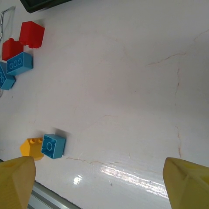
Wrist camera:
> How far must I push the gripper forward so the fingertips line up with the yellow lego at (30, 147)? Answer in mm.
155 mm
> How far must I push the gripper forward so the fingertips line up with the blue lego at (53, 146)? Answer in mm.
143 mm
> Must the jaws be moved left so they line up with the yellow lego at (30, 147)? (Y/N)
Y
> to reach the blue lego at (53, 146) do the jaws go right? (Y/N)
N
